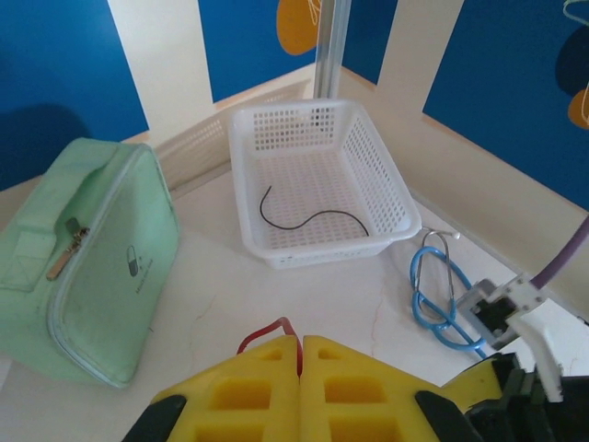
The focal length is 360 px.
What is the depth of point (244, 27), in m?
0.597
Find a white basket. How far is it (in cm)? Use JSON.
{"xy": [322, 156], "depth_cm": 75.5}
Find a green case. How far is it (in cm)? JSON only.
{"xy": [88, 246], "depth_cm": 34.1}
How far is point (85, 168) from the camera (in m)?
0.384
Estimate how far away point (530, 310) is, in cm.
22.0
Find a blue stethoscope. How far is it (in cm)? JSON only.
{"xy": [444, 319], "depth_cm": 54.5}
